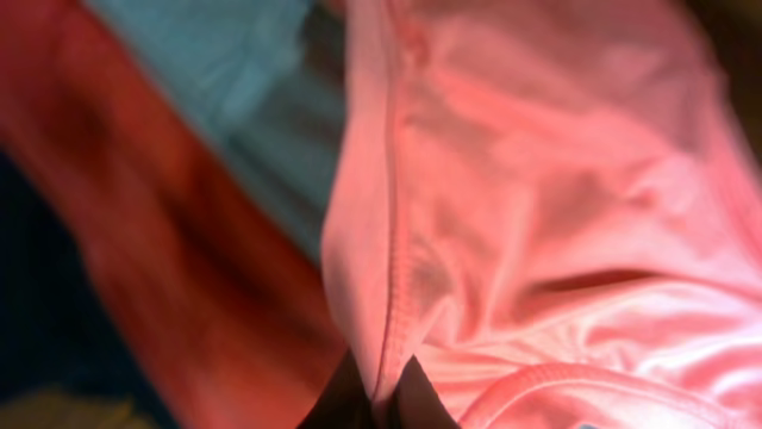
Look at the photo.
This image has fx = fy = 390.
**how far is the salmon-pink shirt at pixel (537, 179) off the gripper centerline, left or right?
(A) left 0.080 metres
(B) right 0.080 metres**
B

**Estimate how much forward motion is left before the fingertips draw level with the salmon-pink shirt at pixel (537, 179).
(A) 0.112 metres
(B) 0.206 metres**
A

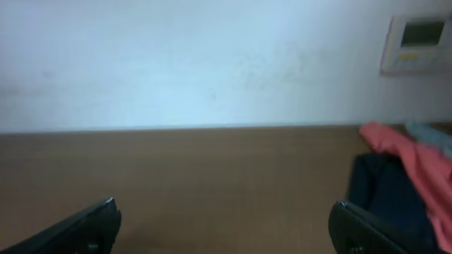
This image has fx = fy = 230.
**how far is the coral-red at pixel (414, 152) off the gripper centerline, left or right?
(A) right 0.324 metres
(B) left 0.324 metres**
A

**Estimate how much forward motion is left before the fingertips draw level with the coral-red at pixel (414, 152).
(A) 0.029 metres
(B) 0.127 metres
(C) 0.265 metres
(D) 0.061 metres**
C

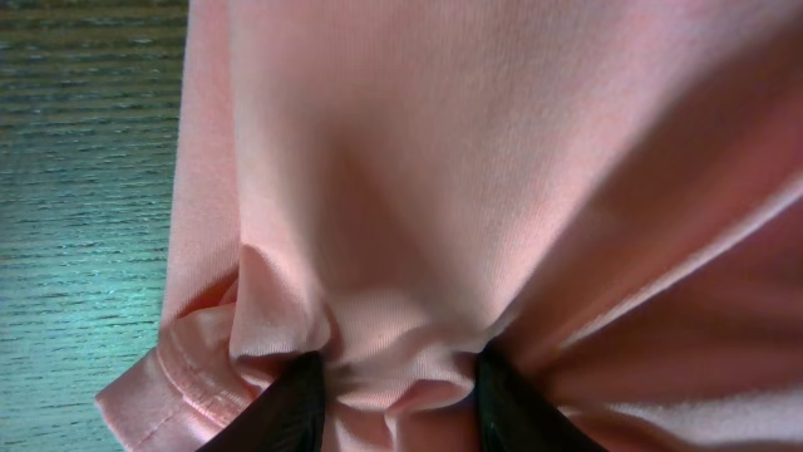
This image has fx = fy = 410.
**how far is the pink fabric at pixel (502, 188) off the gripper centerline, left or right? I need it in metres.**
right 0.019 metres

